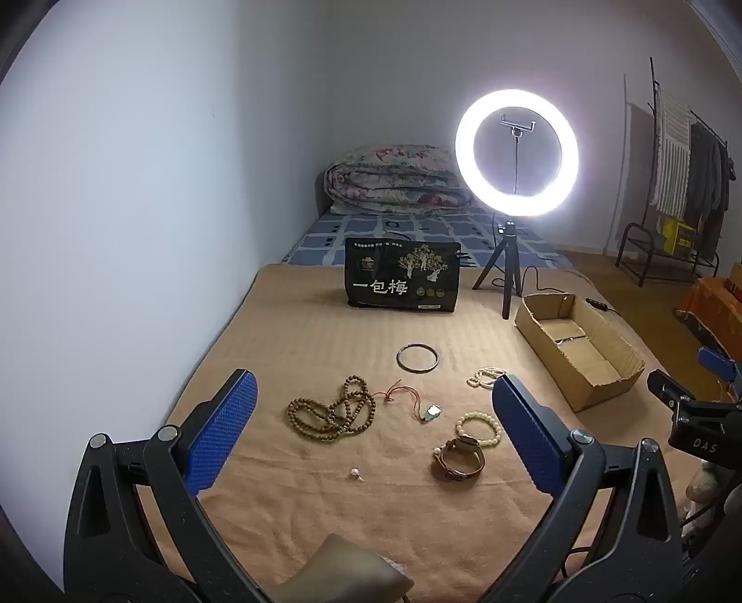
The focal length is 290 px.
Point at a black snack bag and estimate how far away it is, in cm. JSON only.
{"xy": [387, 273], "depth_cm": 58.4}
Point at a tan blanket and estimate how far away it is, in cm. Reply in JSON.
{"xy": [284, 490], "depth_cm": 27.0}
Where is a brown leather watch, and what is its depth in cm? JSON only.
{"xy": [464, 442], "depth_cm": 31.1}
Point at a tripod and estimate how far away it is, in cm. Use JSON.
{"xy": [508, 243], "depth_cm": 55.7}
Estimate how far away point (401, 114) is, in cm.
139.6
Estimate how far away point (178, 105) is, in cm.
32.0
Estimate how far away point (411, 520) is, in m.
0.241
